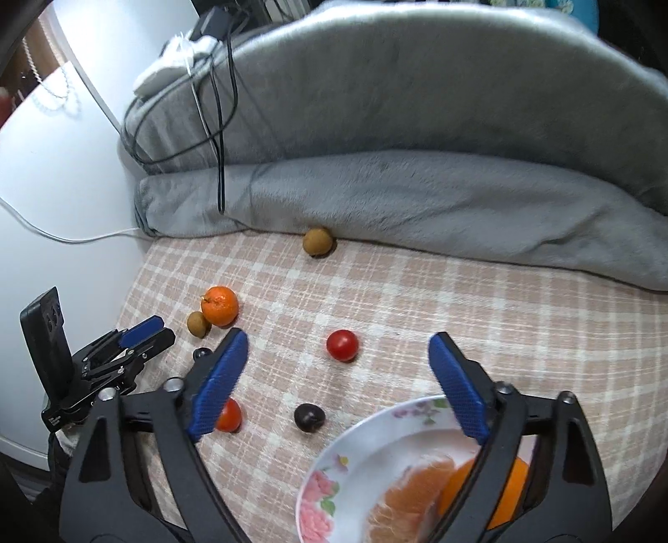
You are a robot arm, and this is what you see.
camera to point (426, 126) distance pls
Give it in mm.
182 millimeters
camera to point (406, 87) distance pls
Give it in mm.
158 millimeters
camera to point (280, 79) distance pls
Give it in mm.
178 millimeters
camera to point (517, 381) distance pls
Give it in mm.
147 millimeters
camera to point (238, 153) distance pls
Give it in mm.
276 millimeters
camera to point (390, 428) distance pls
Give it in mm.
141 millimeters
